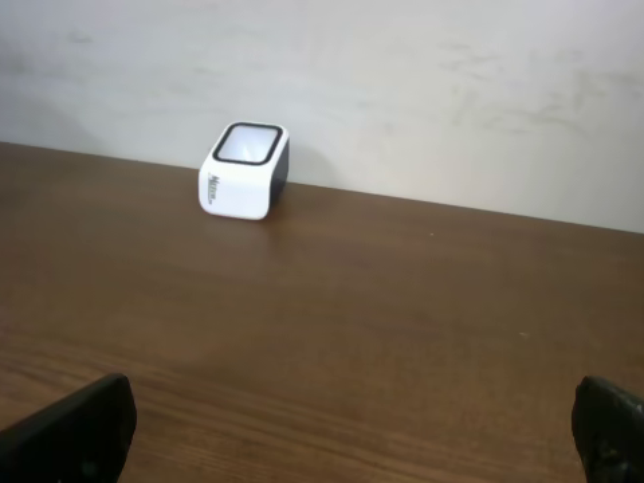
(1) Determine whether the scanner located at (x=243, y=171) or pixel (x=227, y=309) is closer to the camera. Reply in plain English.
Solution: Depth-wise, of the scanner located at (x=243, y=171) and pixel (x=227, y=309), the nearer is pixel (x=227, y=309).
(2) How far off is the scanner located at (x=243, y=171) from pixel (x=227, y=309)? A rough figure will do. Reply in plain English.
Solution: In the real scene, pixel (x=227, y=309) and the scanner located at (x=243, y=171) are separated by 20 cm, point to point.
(3) Measure the straight-line distance from pixel (x=192, y=235) to pixel (x=75, y=57). A rough figure will do. Reply in plain English.
Solution: Pixel (x=75, y=57) lies at a distance from pixel (x=192, y=235) of about 37 cm.
(4) How far does pixel (x=75, y=57) lie from the point of view of this shot? A rough figure will do. Reply in plain English.
Solution: Measured from the camera, pixel (x=75, y=57) is 66 cm away.
(5) In this picture, how far from the camera is pixel (x=146, y=133)? A rough figure will do. Reply in plain English.
Solution: Looking through the camera, pixel (x=146, y=133) is about 69 cm away.
(6) Judging from the image, how far is pixel (x=149, y=66) from pixel (x=450, y=224)? A rough figure will do. Reply in plain English.
Solution: Straight-line distance, pixel (x=149, y=66) to pixel (x=450, y=224): 48 cm.
(7) quick q: pixel (x=450, y=224) under 40 cm from the cam? Write 1 for yes and 0 for no.
Solution: 0
